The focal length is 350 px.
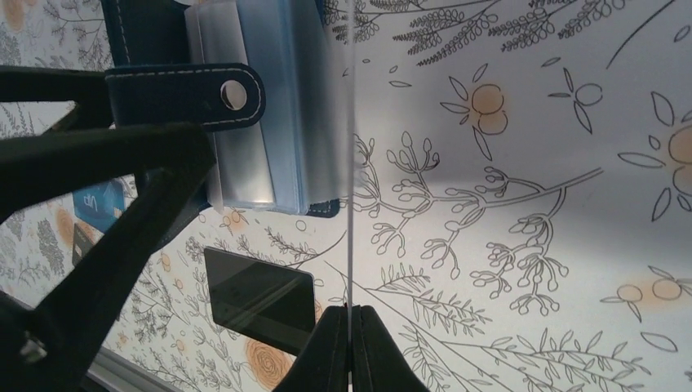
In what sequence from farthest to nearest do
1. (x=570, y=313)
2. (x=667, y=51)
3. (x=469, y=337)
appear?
(x=469, y=337) > (x=570, y=313) > (x=667, y=51)

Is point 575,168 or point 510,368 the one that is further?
point 510,368

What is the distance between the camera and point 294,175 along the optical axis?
15.0cm

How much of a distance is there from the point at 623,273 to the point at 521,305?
0.110ft

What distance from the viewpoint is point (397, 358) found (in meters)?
0.064

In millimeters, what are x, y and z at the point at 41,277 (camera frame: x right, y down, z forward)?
(-354, 90, 400)

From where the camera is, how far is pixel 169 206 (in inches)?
3.96

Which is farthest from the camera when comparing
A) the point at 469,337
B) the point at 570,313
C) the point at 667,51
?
the point at 469,337

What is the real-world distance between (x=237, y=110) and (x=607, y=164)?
0.121 metres

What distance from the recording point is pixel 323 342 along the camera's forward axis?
0.071m

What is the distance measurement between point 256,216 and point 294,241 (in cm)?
2.7

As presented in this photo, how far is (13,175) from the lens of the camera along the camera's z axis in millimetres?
67

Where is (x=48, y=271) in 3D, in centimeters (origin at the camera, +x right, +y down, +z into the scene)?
(-33.0, 8.0, 38.3)

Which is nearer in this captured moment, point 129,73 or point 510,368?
point 129,73

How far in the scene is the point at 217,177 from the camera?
0.563 ft

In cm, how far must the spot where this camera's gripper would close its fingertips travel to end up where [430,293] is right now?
6.1

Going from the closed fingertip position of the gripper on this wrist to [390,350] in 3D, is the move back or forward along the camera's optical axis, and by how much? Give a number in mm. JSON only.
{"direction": "back", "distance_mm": 29}

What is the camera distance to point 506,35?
4.46 inches

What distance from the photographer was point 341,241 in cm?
16.5

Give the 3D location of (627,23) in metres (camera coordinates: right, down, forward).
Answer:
(0.079, -0.049, 0.097)

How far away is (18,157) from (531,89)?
135 millimetres

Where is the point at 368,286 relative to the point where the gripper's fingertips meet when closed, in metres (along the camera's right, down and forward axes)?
(0.008, 0.006, 0.068)

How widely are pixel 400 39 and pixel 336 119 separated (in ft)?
0.133

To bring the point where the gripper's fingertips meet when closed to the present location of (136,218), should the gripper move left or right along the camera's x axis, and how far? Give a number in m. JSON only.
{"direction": "left", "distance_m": 0.060}

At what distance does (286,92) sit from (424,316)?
0.363 ft

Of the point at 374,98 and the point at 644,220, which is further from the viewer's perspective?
the point at 374,98

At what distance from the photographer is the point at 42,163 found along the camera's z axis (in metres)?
0.071
